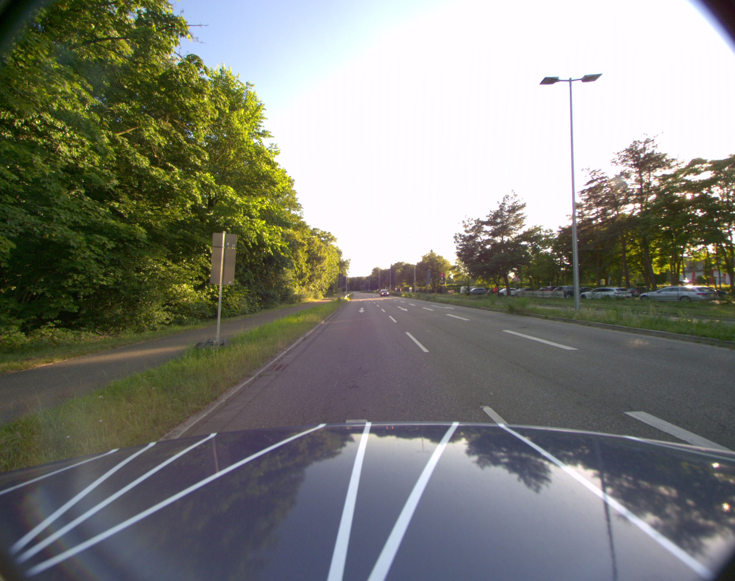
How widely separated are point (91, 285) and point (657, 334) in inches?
646

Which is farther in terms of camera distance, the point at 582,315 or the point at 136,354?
the point at 582,315

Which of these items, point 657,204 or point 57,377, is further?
point 657,204

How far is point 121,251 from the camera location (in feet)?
27.1

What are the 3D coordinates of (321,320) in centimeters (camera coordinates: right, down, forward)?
(-241, 139, 1309)

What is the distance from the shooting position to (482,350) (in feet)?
22.5

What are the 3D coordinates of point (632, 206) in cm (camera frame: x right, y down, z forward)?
(3414, -1121, 3338)

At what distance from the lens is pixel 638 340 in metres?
7.35

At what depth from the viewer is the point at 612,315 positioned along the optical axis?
29.8 ft

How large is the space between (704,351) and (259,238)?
630 inches

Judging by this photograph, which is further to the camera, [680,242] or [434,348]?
[680,242]

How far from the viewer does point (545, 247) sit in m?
50.9

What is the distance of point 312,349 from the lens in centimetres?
761

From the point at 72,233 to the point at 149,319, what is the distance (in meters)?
3.24

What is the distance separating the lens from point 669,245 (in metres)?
29.0

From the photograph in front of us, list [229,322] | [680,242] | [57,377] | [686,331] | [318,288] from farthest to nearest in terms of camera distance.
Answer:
1. [318,288]
2. [680,242]
3. [229,322]
4. [686,331]
5. [57,377]

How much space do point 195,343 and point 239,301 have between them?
25.5 feet

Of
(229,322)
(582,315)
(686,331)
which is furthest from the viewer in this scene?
(229,322)

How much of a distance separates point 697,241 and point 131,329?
151 feet

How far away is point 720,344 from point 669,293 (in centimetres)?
2419

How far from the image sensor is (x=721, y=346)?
19.1 feet

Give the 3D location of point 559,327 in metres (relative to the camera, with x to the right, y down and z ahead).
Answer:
(7.26, 1.29, 9.82)

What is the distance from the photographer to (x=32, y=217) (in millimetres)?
6150
